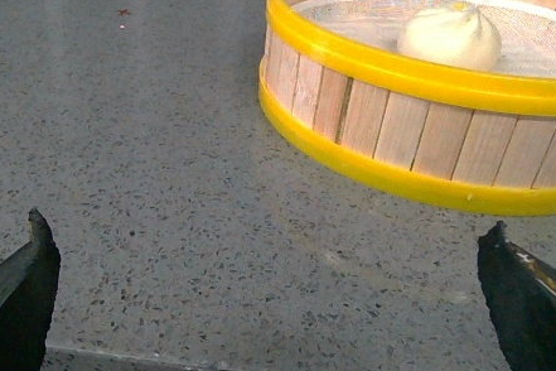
**Question:** I want to add a text label beside the bun near (449, 35) on its side facing the gripper. Should it go to the right or left of the bun near (449, 35)?
**Answer:** left

**Question:** Which side of the frame, right or left, holds the steamer near (446, 94)?
**Answer:** right

